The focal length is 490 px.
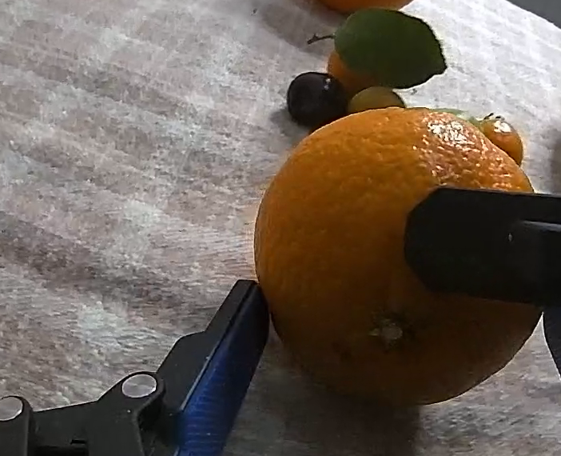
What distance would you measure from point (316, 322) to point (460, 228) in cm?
3.7

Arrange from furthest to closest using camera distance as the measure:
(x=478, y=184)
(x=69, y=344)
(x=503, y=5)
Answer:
(x=503, y=5) → (x=69, y=344) → (x=478, y=184)

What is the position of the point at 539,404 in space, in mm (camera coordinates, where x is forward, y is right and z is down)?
(144, 83, 64)

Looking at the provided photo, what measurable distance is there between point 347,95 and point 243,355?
126 millimetres

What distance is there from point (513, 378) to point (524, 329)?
0.207 ft

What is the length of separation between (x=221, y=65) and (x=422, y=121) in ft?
0.41

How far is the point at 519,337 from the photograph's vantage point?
99mm

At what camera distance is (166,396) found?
0.281 feet

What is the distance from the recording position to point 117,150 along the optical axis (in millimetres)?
163

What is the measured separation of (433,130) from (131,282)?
93 mm

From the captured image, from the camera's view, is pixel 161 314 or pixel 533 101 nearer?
pixel 161 314

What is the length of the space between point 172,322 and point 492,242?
3.56 inches

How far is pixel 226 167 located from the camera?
17.2 centimetres

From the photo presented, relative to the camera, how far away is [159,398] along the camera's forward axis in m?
0.08

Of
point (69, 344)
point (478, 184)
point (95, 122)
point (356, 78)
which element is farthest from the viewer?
point (356, 78)

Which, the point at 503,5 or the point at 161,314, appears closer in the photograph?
the point at 161,314

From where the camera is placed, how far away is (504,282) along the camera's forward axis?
76 millimetres

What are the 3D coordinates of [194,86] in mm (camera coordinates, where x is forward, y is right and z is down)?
(191, -36, -55)

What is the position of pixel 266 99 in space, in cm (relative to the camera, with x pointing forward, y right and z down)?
(19.9, -0.7, -5.2)

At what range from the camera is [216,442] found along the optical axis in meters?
0.09

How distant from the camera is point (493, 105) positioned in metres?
0.25

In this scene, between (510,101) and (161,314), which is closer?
(161,314)

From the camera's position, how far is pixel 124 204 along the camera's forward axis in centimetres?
15.2
